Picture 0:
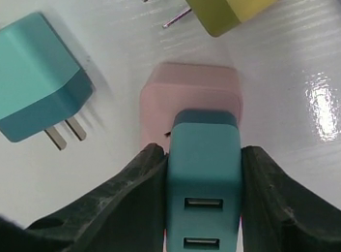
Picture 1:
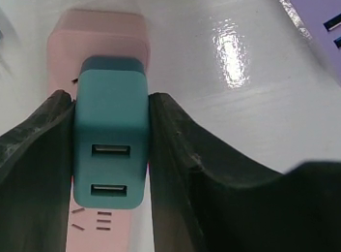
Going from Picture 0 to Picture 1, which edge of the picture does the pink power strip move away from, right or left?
Right
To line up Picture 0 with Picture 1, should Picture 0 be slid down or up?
Up
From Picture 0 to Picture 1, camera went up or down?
Down
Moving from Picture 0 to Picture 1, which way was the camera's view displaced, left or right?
Right
